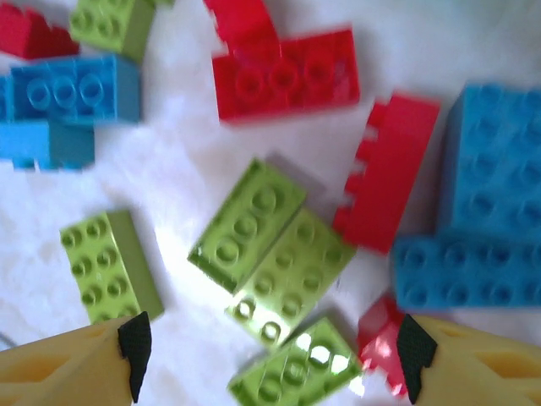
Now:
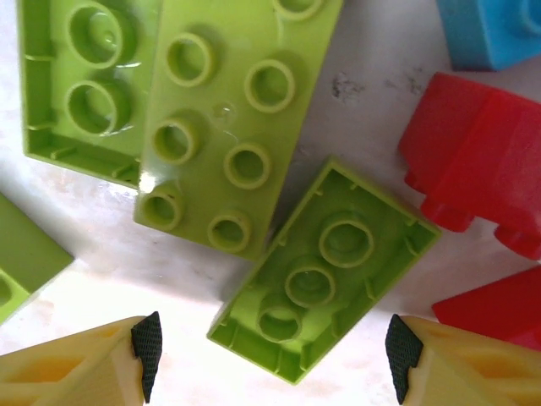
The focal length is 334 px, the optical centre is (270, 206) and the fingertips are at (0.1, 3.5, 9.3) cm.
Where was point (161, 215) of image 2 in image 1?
[239, 315]
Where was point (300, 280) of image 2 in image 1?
[289, 372]
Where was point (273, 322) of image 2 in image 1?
[266, 392]
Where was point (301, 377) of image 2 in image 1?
out of view
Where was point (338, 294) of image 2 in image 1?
[306, 386]
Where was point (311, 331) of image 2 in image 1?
[285, 404]
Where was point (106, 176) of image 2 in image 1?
[219, 282]
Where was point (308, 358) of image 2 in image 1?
out of view
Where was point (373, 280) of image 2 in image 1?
[326, 383]
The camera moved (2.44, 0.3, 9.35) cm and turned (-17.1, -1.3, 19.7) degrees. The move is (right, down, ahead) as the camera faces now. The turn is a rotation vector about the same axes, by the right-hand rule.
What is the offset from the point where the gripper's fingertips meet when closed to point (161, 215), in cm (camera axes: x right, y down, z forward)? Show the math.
In image 1: (239, 315)
Lens distortion: small
With the camera's turn undone = (239, 315) rotated by (17.1, 1.3, -19.7) degrees = (268, 216)
Disparity in x = 268 − 161 = 107 px
Pixels from centre = 268 − 270 = -2 px
Depth = (focal length × move right − pixels from centre × move ahead) ÷ disparity = (334 × 2.44 − (-2) × 9.35) ÷ 107 = (814.96 − (-18.7)) ÷ 107 = 833.66 ÷ 107 = 7.8 cm
Right of the camera = (x − centre x) × depth ÷ focal length = (161 − 270) × 7.8 ÷ 334 = -2.5 cm
Down from the camera = (y − centre y) × depth ÷ focal length = (215 − 206) × 7.8 ÷ 334 = 0.2 cm
From the fingertips = (right, down, depth) − fingertips = (-2.5, 0.2, 7.8) − (0.1, 3.5, 9.3) = (-2.6, -3.3, -1.5) cm
Between the fingers? no
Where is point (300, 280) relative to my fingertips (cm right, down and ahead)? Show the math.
In image 1: (289, 372)
Lens distortion: small, but the shift is too small to rely on once the turn is undone
Depth ≈ 9.4 cm
Right of the camera = (x − centre x) × depth ÷ focal length = (300 − 270) × 9.4 ÷ 334 = 0.8 cm
Down from the camera = (y − centre y) × depth ÷ focal length = (280 − 206) × 9.4 ÷ 334 = 2.1 cm
From the fingertips = (right, down, depth) − fingertips = (0.8, 2.1, 9.4) − (0.1, 3.5, 9.3) = (0.7, -1.4, 0.1) cm
Between the fingers? maybe
